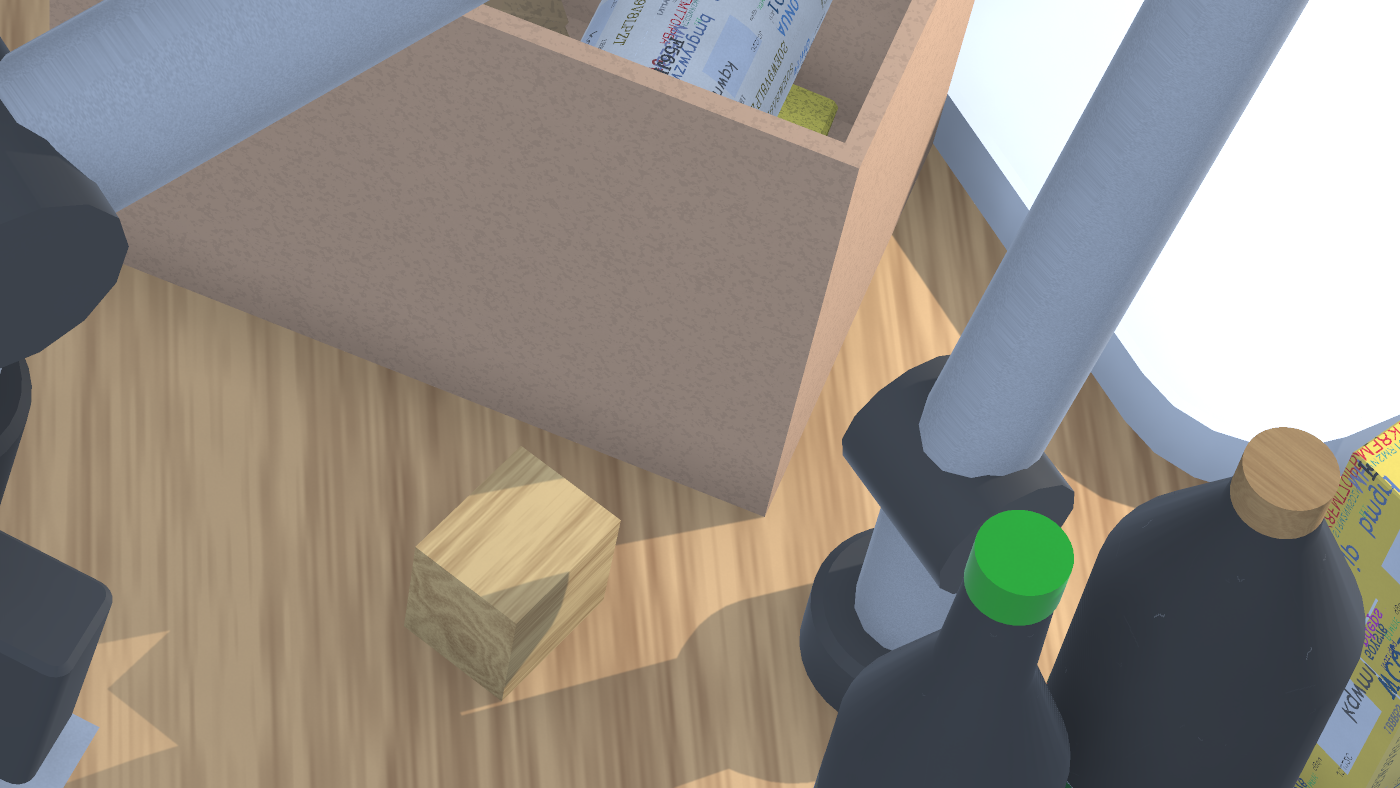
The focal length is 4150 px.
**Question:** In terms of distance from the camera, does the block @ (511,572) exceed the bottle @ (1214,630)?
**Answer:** Yes.

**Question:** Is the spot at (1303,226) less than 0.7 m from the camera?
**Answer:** No.

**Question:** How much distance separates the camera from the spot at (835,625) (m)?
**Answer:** 1.52

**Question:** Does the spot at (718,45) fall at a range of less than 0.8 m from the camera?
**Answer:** No.

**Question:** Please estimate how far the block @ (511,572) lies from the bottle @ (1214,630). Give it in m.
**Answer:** 0.31

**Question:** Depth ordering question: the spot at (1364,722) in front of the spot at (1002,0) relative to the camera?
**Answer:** Yes.

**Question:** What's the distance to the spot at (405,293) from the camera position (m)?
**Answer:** 1.55

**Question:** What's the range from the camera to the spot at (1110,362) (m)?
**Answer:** 1.62

